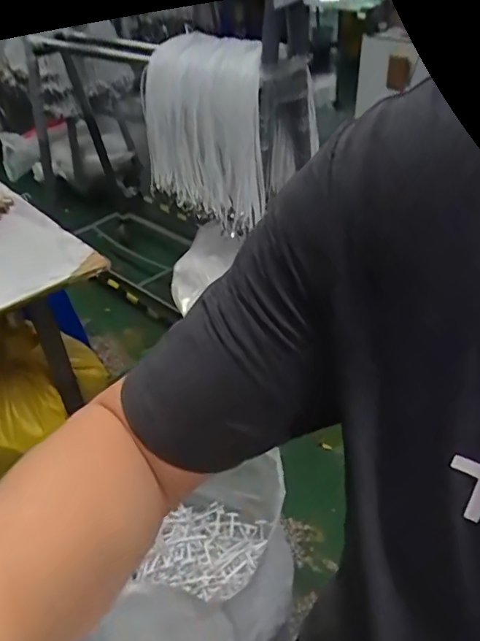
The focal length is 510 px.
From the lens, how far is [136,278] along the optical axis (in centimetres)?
247.7

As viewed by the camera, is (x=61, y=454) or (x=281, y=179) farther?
(x=281, y=179)

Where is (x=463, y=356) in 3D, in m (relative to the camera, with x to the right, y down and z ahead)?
(0.100, 0.016, 0.229)

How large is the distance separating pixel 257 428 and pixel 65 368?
809 mm

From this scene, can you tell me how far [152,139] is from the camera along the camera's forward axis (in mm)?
1493

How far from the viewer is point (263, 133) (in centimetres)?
133.5

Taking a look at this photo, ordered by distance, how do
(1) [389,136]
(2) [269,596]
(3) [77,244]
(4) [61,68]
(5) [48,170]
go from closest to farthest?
(1) [389,136], (2) [269,596], (3) [77,244], (4) [61,68], (5) [48,170]

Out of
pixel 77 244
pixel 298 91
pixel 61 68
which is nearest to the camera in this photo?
pixel 77 244

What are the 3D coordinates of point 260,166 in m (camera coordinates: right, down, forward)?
(0.056, -0.414, 1.385)

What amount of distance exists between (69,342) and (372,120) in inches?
37.35

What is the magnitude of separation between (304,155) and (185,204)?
14.85 inches

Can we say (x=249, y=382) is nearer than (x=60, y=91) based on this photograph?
Yes

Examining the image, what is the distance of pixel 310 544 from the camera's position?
1.29 m

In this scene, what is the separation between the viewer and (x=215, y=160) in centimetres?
145.8

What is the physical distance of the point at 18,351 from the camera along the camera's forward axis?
0.94m

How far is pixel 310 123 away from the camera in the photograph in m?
1.39

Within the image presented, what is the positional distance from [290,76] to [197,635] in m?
1.24

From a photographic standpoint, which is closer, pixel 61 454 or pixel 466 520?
pixel 466 520

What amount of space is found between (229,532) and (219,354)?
666mm

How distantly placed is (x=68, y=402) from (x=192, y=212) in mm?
739

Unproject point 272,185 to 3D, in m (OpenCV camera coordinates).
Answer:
(0.093, -0.384, 1.463)

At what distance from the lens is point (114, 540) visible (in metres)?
0.27

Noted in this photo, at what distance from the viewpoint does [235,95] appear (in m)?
1.31
